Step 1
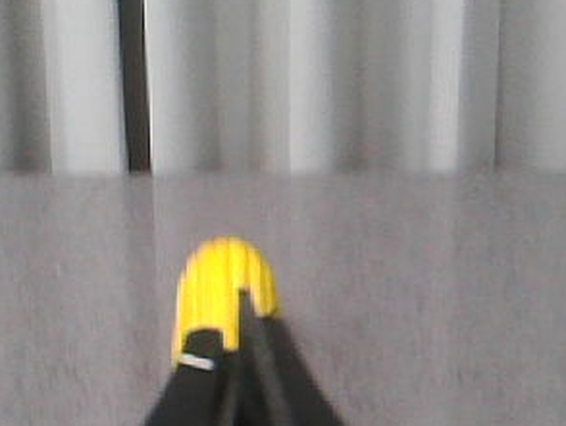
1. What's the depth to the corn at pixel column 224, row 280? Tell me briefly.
That's 17.6 in.
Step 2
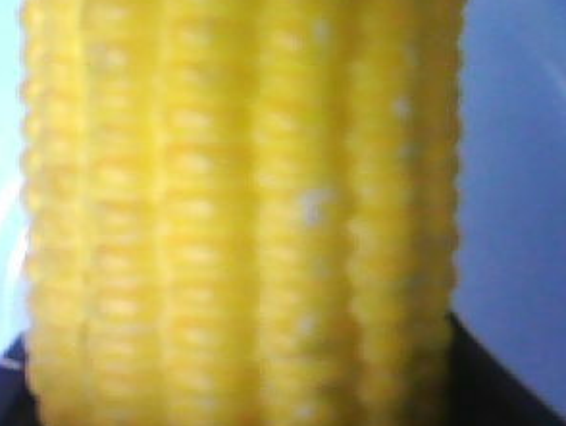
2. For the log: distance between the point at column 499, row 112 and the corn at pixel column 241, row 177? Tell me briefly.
Just about 3.6 in.
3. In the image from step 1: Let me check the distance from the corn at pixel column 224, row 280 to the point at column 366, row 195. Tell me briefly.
It's about 11.7 in.
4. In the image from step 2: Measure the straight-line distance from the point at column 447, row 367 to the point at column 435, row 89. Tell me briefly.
They're about 1.1 in apart.
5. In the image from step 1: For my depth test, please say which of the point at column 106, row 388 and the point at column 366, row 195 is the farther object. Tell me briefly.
The point at column 366, row 195 is the more distant one.
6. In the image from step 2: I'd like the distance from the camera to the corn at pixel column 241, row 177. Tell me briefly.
Maybe 3.2 in.
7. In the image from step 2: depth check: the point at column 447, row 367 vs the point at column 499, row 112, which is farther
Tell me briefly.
The point at column 499, row 112 is deeper.
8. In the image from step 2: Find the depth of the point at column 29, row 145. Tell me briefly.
I'd say 3.6 in.
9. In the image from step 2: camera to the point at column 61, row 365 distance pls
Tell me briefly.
Looks like 3.4 in.
